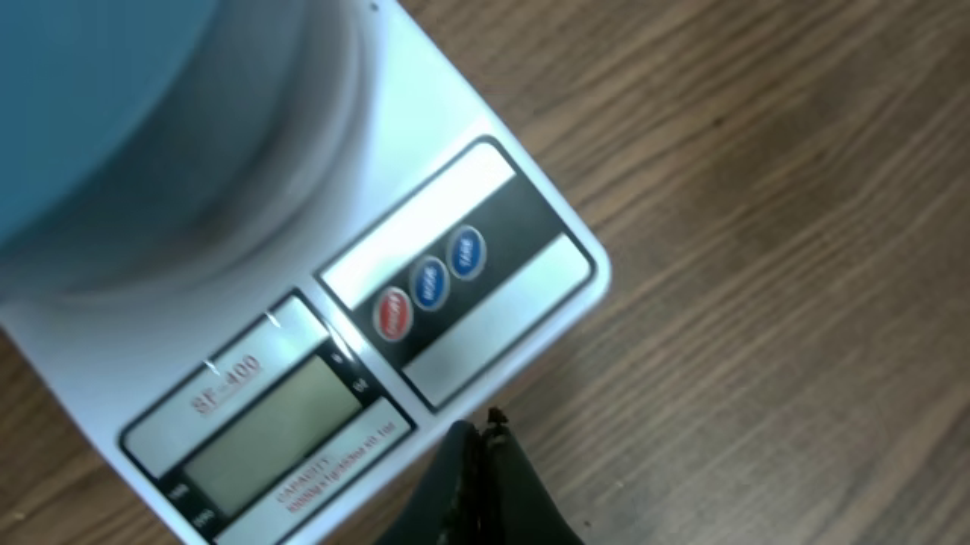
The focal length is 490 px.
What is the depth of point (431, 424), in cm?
14.8
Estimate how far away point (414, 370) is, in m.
0.15
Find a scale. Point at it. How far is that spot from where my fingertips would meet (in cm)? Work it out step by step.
Where the fingertips would meet: at (482, 447), depth ≈ 9.5 cm
Scale: at (261, 388), depth ≈ 14.3 cm
Ahead = object depth − fingertip depth = 14.3 − 9.5 = 4.8 cm
Right of the fingertips ≈ -6.5 cm
Down from the fingertips ≈ 0.0 cm
Straight-line distance = √(ahead² + right² + down²) = √(4.8² + (-6.5)² + 0.0²) = 8.1 cm
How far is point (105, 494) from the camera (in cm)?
15.9
